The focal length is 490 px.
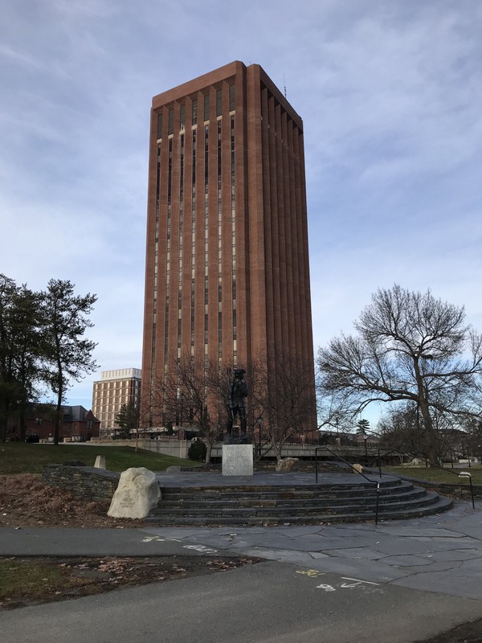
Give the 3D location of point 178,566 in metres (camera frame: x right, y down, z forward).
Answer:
(-0.91, 3.58, 7.14)

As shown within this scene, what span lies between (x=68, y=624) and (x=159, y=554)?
10.4ft

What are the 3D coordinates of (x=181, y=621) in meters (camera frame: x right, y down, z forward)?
(-0.60, 2.99, 4.86)

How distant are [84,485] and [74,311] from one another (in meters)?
28.7

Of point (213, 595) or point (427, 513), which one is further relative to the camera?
point (427, 513)

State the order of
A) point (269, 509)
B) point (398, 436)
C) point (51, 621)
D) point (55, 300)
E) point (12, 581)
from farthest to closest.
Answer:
point (55, 300), point (398, 436), point (269, 509), point (12, 581), point (51, 621)

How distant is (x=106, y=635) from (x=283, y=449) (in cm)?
4887

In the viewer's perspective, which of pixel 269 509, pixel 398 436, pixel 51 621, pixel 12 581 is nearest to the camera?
pixel 51 621

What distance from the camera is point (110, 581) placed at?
633 cm

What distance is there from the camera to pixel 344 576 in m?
6.48

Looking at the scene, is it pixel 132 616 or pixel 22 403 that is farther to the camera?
pixel 22 403

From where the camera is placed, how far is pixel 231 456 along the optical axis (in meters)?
18.1

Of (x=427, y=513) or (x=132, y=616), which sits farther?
(x=427, y=513)

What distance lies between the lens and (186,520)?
1083cm

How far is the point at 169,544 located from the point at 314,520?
3.75 m

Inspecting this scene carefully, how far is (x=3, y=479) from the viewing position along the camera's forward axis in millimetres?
14555

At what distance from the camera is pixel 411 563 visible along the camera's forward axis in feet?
23.8

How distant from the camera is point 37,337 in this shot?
3575cm

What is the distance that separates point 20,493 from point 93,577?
7.92 metres

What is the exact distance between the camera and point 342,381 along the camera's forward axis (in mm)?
30594

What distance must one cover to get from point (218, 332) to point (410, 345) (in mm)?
50215

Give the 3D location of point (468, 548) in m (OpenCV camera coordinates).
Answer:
(3.94, 3.93, 8.45)

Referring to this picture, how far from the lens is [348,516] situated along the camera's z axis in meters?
11.2
